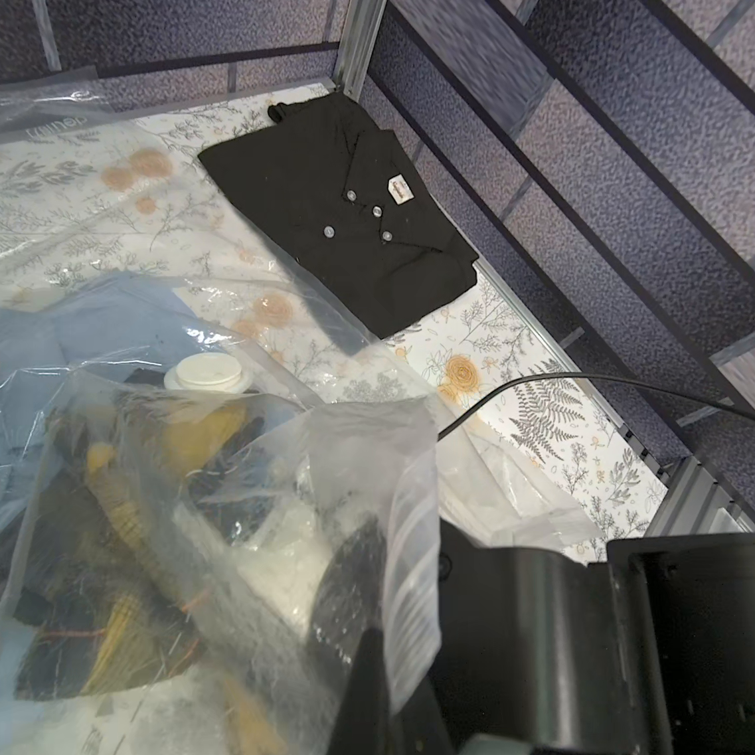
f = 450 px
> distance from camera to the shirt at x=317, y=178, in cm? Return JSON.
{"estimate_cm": 53.3}
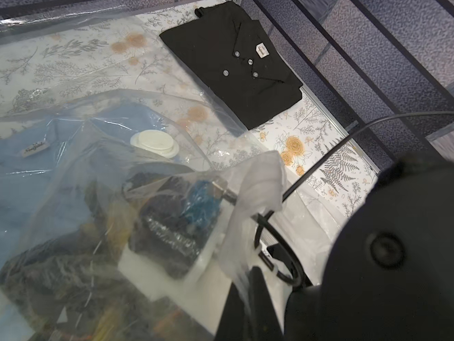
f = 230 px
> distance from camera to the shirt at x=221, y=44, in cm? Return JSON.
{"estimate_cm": 54.1}
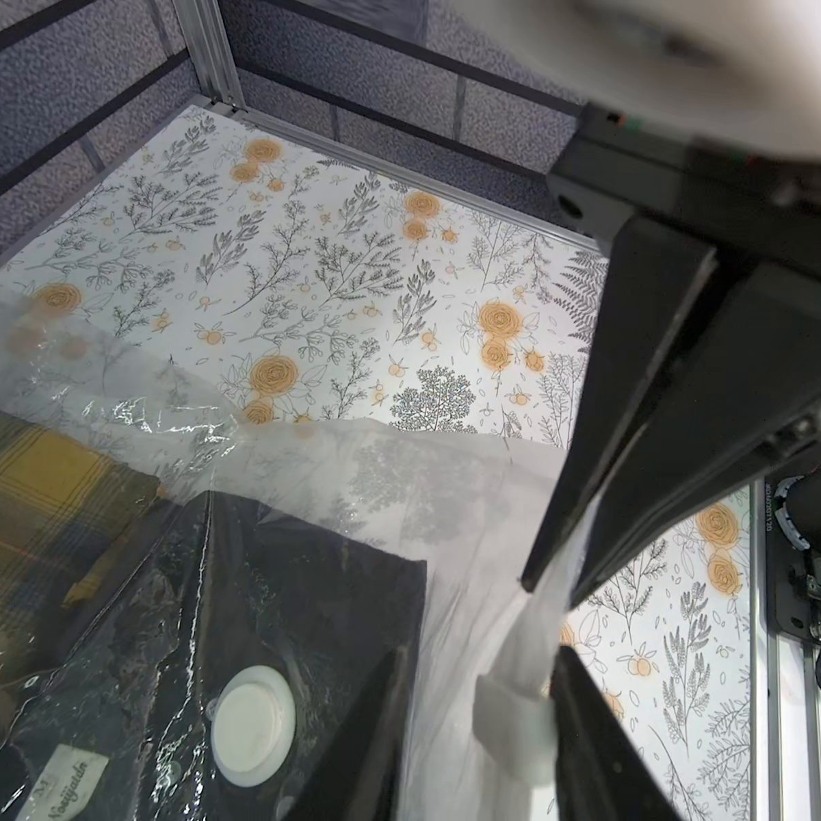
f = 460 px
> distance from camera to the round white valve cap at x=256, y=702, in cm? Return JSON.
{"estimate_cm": 26.1}
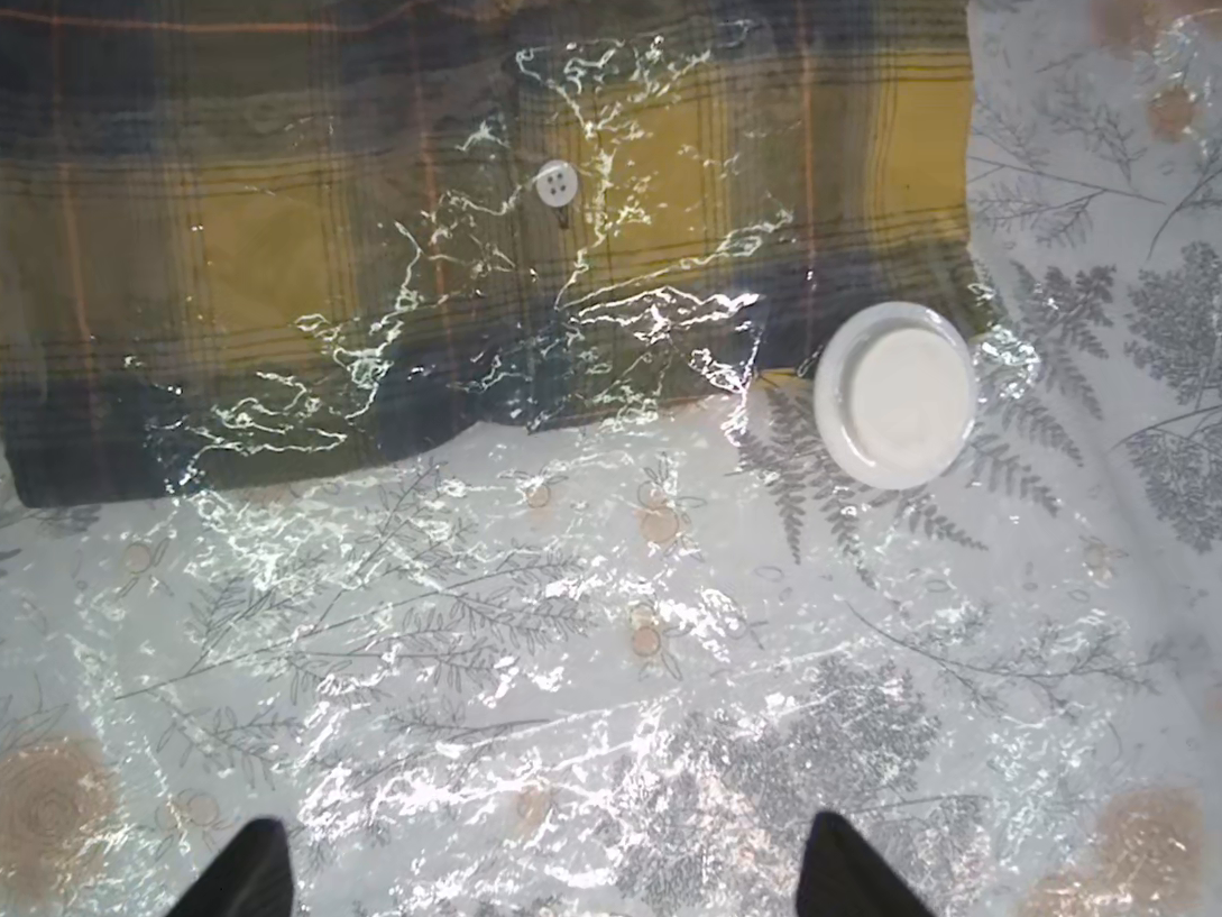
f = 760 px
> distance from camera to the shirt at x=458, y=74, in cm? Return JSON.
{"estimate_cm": 21.5}
